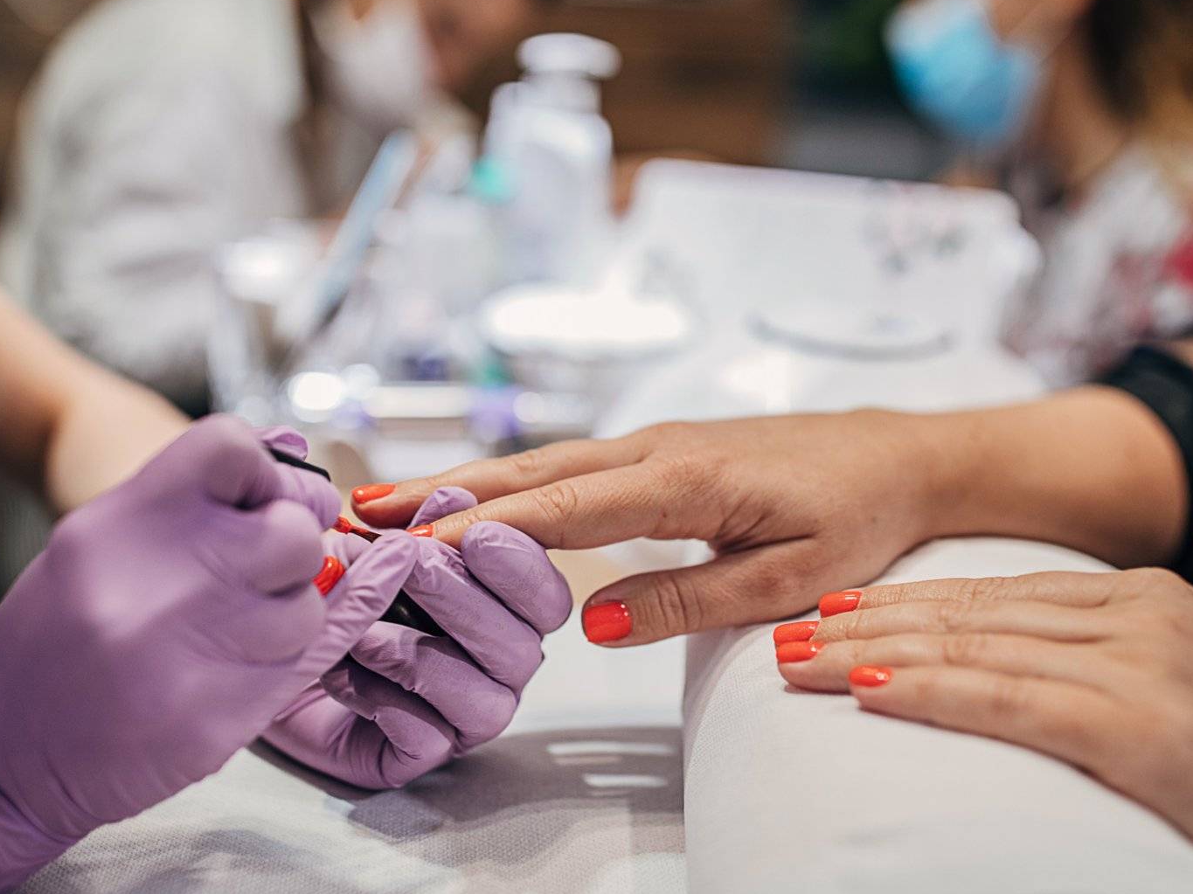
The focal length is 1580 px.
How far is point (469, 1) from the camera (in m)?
1.288
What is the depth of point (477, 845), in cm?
45.7
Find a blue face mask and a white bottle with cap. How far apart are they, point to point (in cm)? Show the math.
Blue face mask: pixel (962, 68), depth ≈ 128.2 cm
White bottle with cap: pixel (555, 159), depth ≈ 92.7 cm
Offset in the image plane ≈ 35.4 cm
Depth offset = 128.2 - 92.7 = 35.5 cm
Total distance = √(offset in the image plane² + depth offset²) = √(35.4² + 35.5²) = 50.1 cm
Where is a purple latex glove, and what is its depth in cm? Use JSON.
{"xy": [86, 690], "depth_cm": 39.9}
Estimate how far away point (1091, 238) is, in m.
1.203
